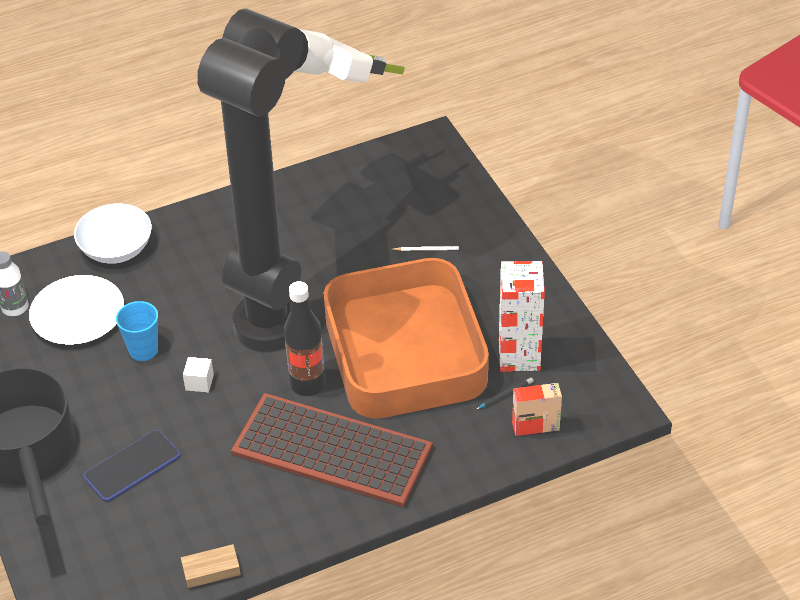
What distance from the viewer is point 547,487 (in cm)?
356.1

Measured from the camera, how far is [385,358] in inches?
113.04

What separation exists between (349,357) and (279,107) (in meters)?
1.676

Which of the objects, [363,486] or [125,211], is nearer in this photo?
[363,486]

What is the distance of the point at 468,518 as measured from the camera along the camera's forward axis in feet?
11.520

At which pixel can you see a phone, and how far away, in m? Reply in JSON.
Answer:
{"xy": [131, 465], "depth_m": 2.721}

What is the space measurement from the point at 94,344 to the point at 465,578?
3.146 ft

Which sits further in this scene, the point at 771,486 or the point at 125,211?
the point at 771,486

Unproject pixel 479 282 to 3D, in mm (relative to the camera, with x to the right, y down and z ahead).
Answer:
(141, -31, 2992)

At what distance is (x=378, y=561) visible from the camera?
3444 millimetres

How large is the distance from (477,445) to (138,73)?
2.145 metres

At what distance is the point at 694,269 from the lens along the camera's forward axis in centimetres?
398.5

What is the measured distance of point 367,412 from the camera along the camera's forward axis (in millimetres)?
2778

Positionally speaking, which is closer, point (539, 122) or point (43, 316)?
point (43, 316)

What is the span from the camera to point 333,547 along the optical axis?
2.613 meters

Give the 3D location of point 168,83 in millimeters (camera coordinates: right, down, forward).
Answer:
(-618, -578, 4500)

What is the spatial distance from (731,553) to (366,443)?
1.055m

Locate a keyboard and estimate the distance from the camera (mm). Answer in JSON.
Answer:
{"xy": [333, 449], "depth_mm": 2723}

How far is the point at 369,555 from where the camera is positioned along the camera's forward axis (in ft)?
11.333
